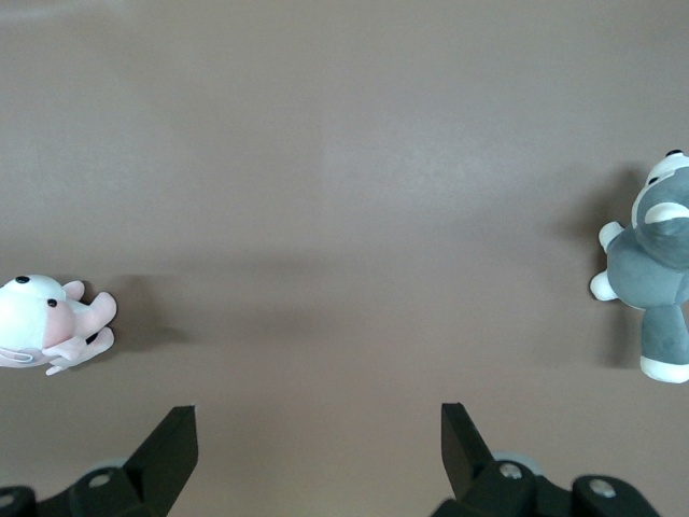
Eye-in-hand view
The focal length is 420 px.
If you measured straight from the spot at [477, 317] to the spot at [83, 459] with a ruler, what would you get? Use a full sentence.
The spot at [83, 459] lies at a distance from the spot at [477, 317] of about 674 mm.
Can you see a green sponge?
No.
Please report the distance between the lens and the husky. Use a full sentence.
In camera coordinates, the husky has a depth of 503 mm.
